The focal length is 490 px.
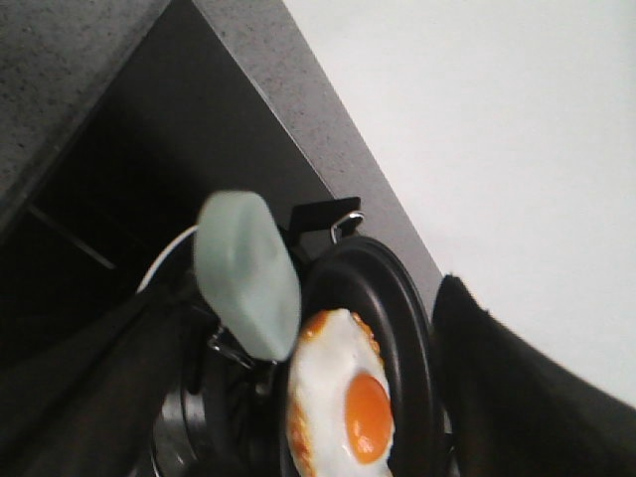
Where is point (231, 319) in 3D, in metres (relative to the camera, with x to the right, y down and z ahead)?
(-0.023, 0.027, 0.129)

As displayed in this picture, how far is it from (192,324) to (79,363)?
10.5 cm

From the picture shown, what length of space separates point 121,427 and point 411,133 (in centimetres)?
40.9

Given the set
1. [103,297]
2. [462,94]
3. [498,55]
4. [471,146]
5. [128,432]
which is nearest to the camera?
[128,432]

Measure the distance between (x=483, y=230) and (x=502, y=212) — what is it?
39 mm

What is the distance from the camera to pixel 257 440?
16.9cm

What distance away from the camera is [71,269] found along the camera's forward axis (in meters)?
0.20

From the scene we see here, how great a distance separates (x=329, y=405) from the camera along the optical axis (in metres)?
0.22

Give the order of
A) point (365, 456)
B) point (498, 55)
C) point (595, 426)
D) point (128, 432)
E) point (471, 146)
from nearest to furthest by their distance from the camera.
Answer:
1. point (595, 426)
2. point (128, 432)
3. point (365, 456)
4. point (498, 55)
5. point (471, 146)

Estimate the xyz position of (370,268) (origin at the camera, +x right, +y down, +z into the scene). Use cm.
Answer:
(2.9, 3.0, 27.4)

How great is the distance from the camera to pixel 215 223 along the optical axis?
0.12 metres

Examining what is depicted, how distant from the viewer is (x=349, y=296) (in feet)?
0.88

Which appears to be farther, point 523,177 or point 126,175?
point 523,177

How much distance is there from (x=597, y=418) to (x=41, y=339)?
0.19 metres

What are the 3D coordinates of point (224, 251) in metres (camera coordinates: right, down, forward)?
(-0.022, 0.008, 0.115)

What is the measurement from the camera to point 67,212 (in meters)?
0.21

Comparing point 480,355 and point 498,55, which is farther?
point 498,55

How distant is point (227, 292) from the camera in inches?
4.72

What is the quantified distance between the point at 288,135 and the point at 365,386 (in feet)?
0.63

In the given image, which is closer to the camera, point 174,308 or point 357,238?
point 174,308

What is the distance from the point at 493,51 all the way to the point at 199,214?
10.07 inches

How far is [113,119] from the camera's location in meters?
0.23

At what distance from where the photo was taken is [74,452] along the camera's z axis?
7.1 centimetres
